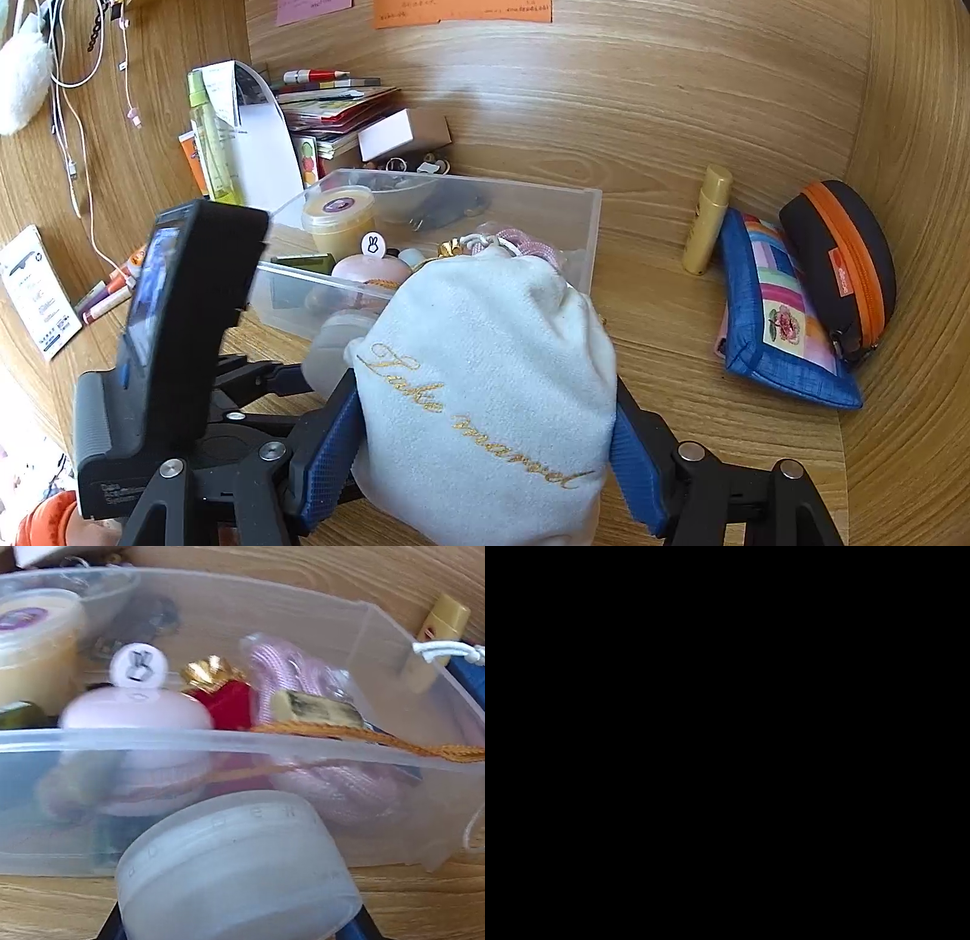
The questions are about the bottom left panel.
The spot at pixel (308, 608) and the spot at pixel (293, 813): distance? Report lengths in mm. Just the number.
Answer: 173
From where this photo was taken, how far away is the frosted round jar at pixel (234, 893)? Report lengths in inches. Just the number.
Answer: 2.9
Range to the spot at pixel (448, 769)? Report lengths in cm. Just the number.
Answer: 10.7
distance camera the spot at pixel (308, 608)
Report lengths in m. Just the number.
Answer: 0.225
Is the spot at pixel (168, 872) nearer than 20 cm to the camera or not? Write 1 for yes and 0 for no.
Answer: 1
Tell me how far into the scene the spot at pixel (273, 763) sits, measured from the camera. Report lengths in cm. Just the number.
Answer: 9.3
